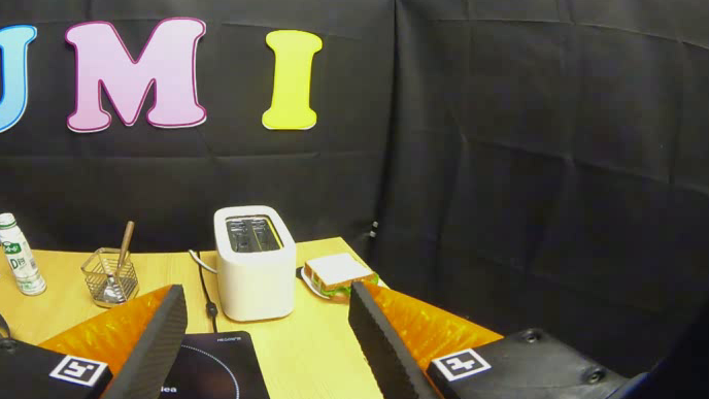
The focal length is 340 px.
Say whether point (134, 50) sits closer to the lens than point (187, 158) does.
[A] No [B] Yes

[B] Yes

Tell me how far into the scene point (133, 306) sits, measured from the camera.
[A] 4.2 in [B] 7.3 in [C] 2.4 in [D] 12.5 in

[A] 4.2 in

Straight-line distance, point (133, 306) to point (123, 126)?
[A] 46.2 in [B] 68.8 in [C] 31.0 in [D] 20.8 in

[C] 31.0 in

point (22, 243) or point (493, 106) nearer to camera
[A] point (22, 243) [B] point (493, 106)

[A] point (22, 243)

